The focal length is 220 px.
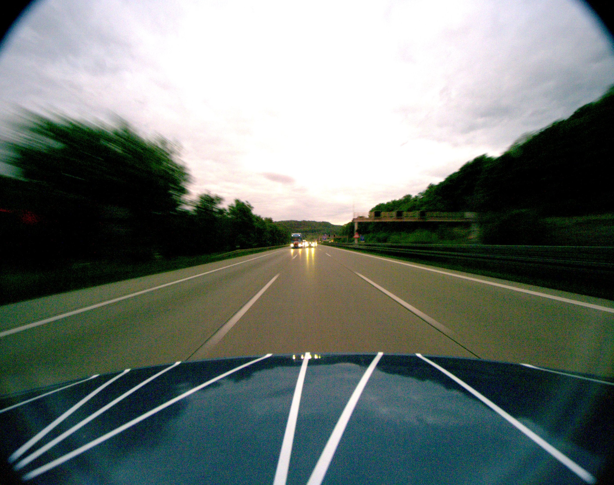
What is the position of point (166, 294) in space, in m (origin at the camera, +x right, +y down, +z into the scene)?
(-4.84, 1.71, 7.36)

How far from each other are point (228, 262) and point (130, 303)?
1300 cm

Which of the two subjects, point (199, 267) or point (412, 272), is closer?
point (412, 272)

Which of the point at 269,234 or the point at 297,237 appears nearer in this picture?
the point at 297,237

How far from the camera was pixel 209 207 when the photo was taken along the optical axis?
2916 centimetres

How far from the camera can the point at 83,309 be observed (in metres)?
5.88

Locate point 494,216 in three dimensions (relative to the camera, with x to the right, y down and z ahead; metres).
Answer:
(35.07, -5.33, 40.67)

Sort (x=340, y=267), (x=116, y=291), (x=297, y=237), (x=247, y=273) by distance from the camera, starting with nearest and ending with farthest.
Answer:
(x=116, y=291), (x=247, y=273), (x=340, y=267), (x=297, y=237)

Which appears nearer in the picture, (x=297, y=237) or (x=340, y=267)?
(x=340, y=267)

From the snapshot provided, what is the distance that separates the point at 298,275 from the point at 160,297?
566cm

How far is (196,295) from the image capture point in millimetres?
7127

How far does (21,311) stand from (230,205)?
3904 centimetres

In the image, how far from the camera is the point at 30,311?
5907 millimetres

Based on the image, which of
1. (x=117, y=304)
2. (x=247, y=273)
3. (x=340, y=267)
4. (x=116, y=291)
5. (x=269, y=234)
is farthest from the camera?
(x=269, y=234)

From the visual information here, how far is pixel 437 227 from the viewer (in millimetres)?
67122

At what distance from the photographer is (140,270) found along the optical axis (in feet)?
39.2

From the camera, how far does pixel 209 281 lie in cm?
984

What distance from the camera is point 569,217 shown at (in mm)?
34832

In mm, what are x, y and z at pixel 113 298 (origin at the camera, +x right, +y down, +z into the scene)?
(-6378, 1752, 7078)

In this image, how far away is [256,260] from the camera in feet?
66.5

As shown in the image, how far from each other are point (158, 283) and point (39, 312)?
397cm

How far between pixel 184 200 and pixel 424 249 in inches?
901

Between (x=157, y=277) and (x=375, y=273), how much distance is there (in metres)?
11.4
